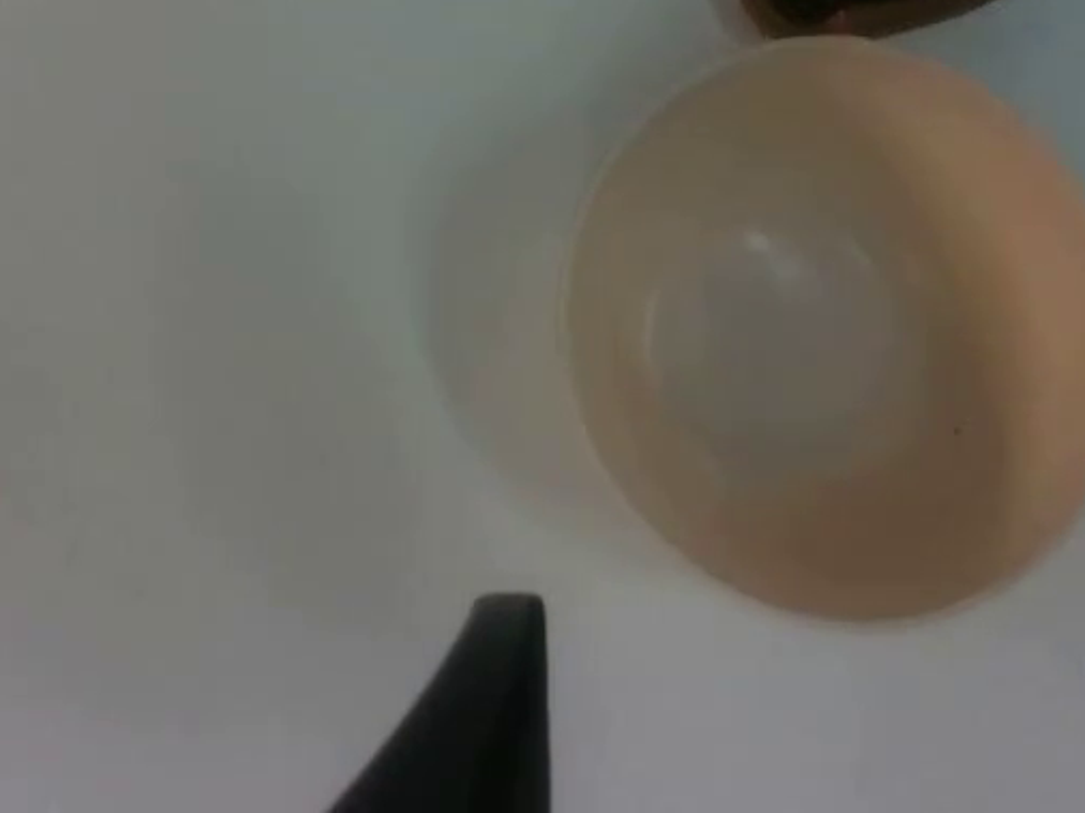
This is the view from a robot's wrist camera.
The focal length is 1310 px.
[request] Does the bowl at (845, 318) surpass 6 cm in width? True or false?
[reply] True.
[request] Estimate depth: the bowl at (845, 318). In centimetres, please. No need to be exact.
[reply] Its depth is about 39 cm.
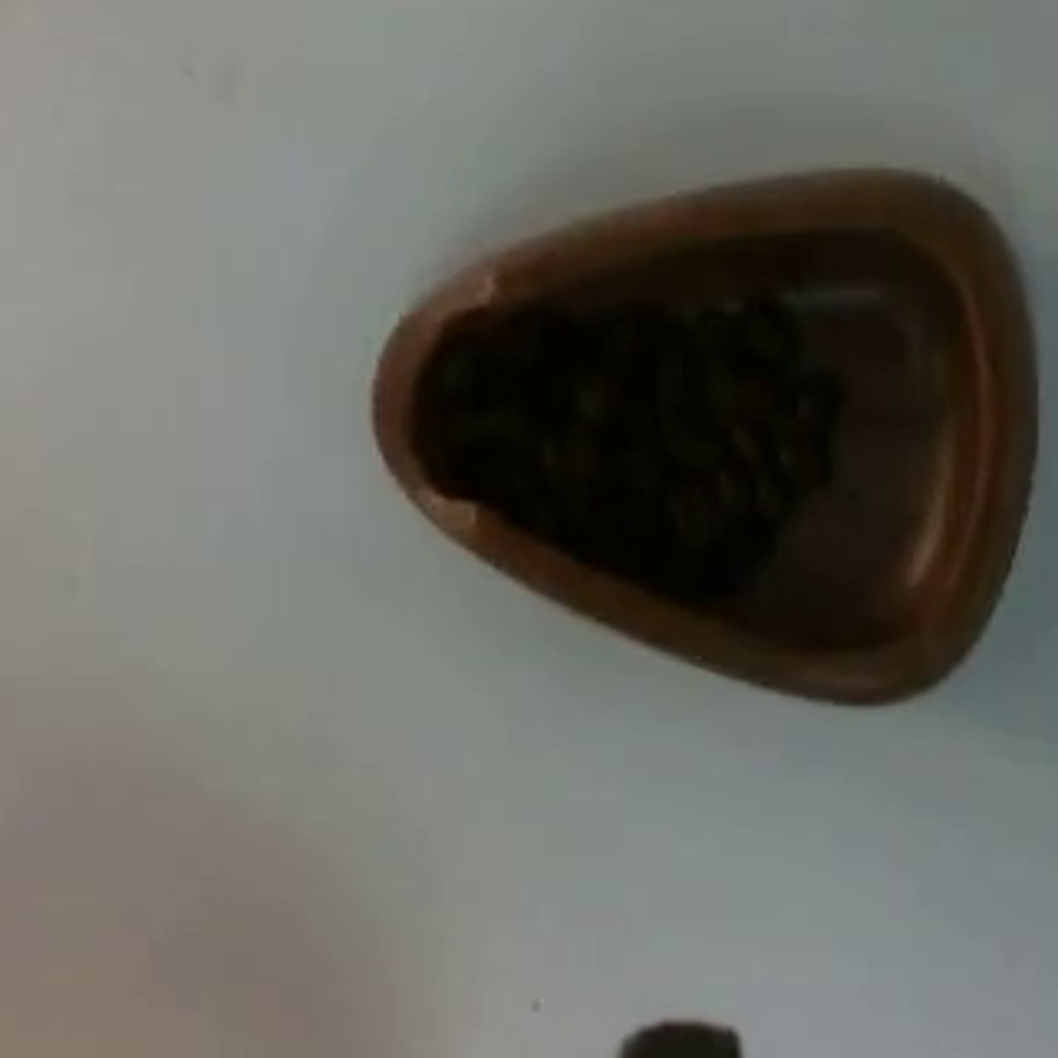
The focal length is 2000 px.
[request] Estimate depth: the bowl at (875, 594). In centimetres, please. No need to be exact.
[reply] Its depth is about 29 cm.
